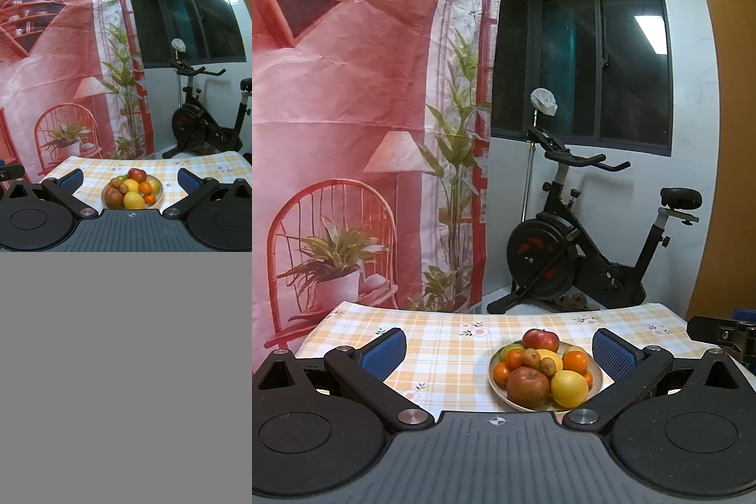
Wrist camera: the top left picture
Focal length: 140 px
Find how much deeper the red apple at pixel (136, 175) is than the duller brownish-red apple at pixel (114, 197) in this image.
=> 8.4 centimeters
Which sits closer to the camera, the big yellow lemon at pixel (133, 200) or the surface at (44, 144), in this frame?
=> The big yellow lemon at pixel (133, 200)
Which would the camera see as farther away: the plate at pixel (161, 191) or the black exercise bike at pixel (205, 124)?
=> The black exercise bike
Q: distance between the plate at pixel (161, 191) and the big yellow lemon at pixel (133, 200)?
=> 9.8 centimeters
For this image, determine the depth of the printed red backdrop at pixel (50, 77).
=> 71.5 centimeters
